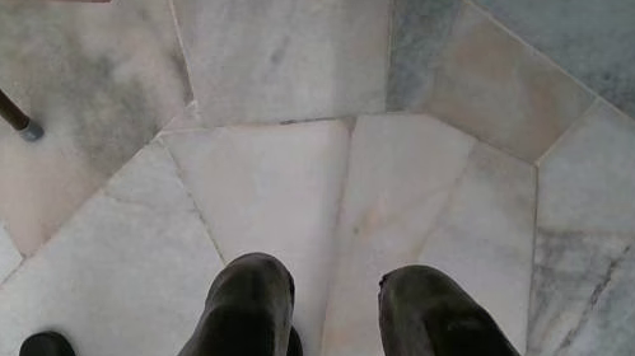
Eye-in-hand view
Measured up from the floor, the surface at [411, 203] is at 0.0 cm.
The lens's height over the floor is 65.0 cm.
